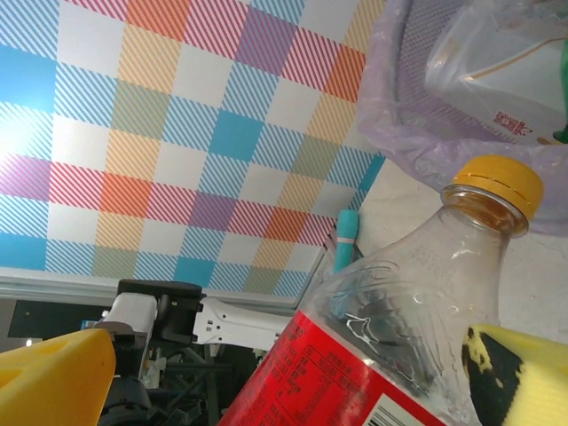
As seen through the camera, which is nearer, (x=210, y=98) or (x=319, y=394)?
(x=319, y=394)

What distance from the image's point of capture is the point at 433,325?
4.38 inches

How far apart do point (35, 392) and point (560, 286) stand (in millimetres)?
476

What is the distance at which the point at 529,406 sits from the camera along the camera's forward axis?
0.069 meters

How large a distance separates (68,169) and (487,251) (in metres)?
0.671

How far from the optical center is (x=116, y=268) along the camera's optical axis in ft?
2.453

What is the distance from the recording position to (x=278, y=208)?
2.540 ft

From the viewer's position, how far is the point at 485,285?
12.0cm

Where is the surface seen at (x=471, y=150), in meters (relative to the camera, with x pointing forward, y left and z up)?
(0.183, -0.101, 0.034)

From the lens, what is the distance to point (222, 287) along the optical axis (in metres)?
0.857

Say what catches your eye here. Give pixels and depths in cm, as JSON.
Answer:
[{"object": "lilac-lined bin", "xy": [417, 98], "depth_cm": 25.6}, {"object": "yellow cap", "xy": [494, 185], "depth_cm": 12.8}]

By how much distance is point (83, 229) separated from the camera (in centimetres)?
68.0

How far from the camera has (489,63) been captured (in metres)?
0.203

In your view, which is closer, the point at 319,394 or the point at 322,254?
the point at 319,394

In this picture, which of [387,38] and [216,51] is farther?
[216,51]

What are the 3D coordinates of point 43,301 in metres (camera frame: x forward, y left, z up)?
(0.727, 0.498, -0.183)

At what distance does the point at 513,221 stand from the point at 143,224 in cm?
68.6

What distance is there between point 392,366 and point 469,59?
19.8cm
